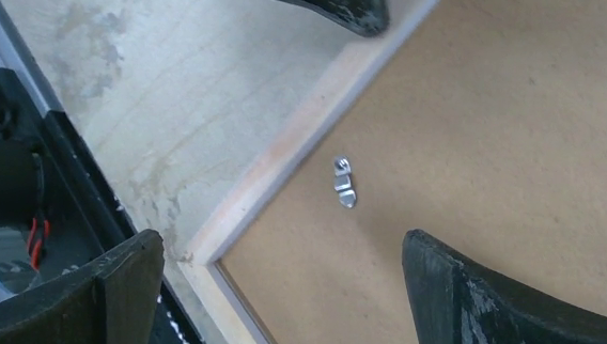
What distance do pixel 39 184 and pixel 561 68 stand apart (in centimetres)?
31.6

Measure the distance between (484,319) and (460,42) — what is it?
12.1cm

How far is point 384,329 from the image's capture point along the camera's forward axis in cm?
19.2

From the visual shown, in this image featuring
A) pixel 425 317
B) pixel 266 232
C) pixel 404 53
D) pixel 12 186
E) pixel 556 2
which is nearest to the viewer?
pixel 425 317

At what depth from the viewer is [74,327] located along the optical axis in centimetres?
8.5

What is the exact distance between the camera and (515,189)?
16.7 centimetres

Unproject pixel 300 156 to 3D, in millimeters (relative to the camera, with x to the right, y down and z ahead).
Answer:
(-2, -7, 208)

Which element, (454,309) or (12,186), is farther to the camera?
(12,186)

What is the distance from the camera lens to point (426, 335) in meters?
0.125

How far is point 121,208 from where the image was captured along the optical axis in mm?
297

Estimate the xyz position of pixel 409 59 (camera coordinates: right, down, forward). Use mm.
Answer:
(42, -45, 189)

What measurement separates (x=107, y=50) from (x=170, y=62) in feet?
0.206

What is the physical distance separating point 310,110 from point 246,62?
0.063 m

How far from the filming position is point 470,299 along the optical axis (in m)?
0.095

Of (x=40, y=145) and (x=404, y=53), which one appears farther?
(x=40, y=145)

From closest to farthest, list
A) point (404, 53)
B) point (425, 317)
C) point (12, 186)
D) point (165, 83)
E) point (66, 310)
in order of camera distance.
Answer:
1. point (66, 310)
2. point (425, 317)
3. point (404, 53)
4. point (165, 83)
5. point (12, 186)

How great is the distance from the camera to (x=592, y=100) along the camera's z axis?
0.156 m

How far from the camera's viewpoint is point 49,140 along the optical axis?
32.8 cm

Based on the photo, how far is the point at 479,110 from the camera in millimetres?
174

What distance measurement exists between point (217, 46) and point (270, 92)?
0.152 feet

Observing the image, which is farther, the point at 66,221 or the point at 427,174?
the point at 66,221

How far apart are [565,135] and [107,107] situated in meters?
0.266

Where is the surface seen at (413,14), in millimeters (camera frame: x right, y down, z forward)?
(42, -60, 181)
